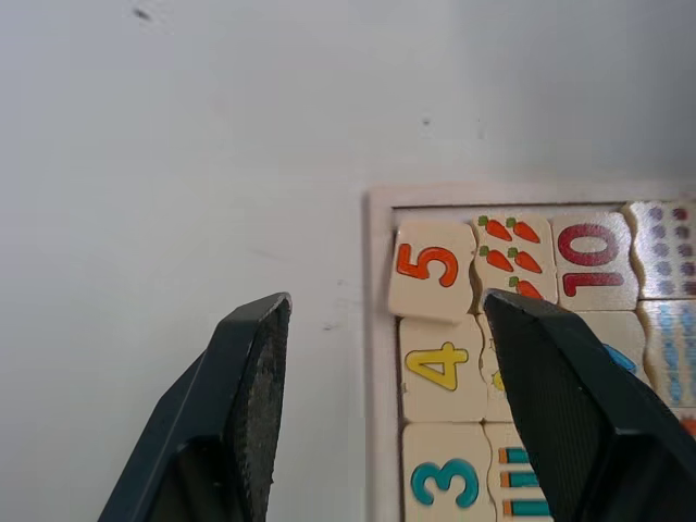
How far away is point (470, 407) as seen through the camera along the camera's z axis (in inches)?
5.72

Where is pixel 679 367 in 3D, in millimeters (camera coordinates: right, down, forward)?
(114, 36, 143)

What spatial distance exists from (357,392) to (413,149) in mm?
95

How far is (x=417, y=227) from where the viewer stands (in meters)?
0.16

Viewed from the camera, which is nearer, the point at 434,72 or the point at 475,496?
the point at 475,496

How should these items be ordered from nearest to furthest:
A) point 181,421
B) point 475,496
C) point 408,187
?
point 181,421 < point 475,496 < point 408,187

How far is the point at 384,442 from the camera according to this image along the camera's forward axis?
14.6 cm

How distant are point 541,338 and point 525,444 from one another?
2.2cm

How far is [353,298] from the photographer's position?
158mm

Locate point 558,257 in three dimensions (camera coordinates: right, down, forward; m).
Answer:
(0.077, -0.001, 0.154)

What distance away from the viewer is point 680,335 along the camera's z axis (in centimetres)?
14.6

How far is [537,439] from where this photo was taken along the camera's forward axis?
0.244 feet

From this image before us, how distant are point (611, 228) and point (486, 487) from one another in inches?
4.02

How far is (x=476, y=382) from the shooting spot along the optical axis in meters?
0.15

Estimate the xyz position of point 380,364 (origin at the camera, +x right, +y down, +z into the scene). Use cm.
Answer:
(1.2, 3.7, 15.2)

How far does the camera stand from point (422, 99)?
0.17 meters

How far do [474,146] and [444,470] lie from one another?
0.393 feet

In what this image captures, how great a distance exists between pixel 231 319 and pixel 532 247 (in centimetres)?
12.0

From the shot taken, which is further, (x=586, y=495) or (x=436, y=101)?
(x=436, y=101)

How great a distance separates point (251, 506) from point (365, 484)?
0.299 feet

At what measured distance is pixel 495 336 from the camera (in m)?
0.10

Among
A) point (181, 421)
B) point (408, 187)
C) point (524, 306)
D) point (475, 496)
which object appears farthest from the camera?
point (408, 187)
